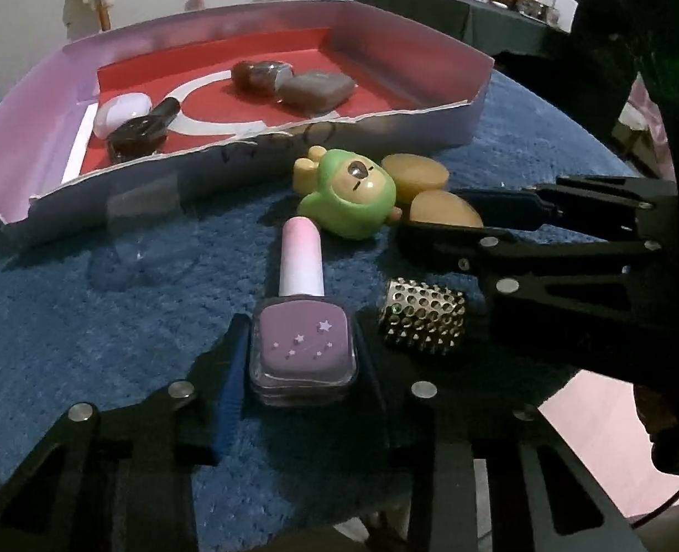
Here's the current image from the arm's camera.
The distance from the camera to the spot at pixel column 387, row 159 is 18 centimetres.
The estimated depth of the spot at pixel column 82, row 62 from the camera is 21 centimetres.
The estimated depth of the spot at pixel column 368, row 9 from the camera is 27 centimetres.
